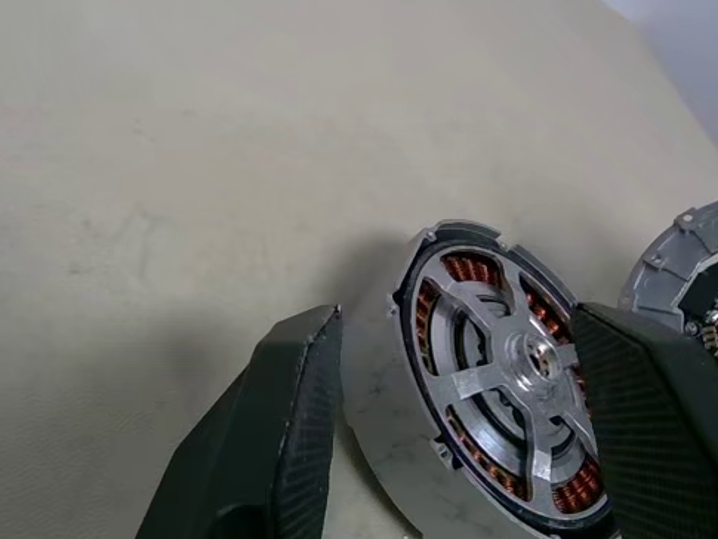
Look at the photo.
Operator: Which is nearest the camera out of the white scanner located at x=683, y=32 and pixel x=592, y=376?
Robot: I can't find the white scanner in this picture.
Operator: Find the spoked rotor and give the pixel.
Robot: x=511, y=357
